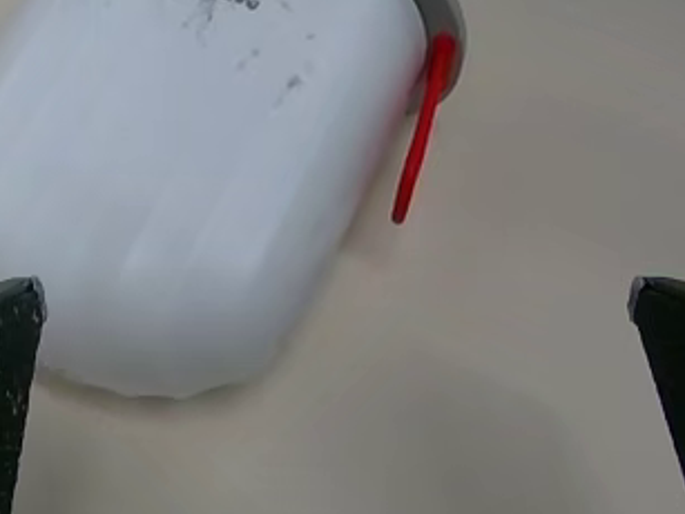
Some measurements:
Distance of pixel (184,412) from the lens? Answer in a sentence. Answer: It's about 5.3 inches away.
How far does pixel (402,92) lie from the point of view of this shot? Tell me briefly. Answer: Maybe 5.7 inches.
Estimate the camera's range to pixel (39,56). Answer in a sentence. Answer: It's 5.2 inches away.
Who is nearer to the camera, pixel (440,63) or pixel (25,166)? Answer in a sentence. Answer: Pixel (25,166) is in front.
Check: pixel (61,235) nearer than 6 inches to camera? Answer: yes
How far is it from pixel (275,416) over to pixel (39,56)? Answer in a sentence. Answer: My estimate is 2.6 inches.
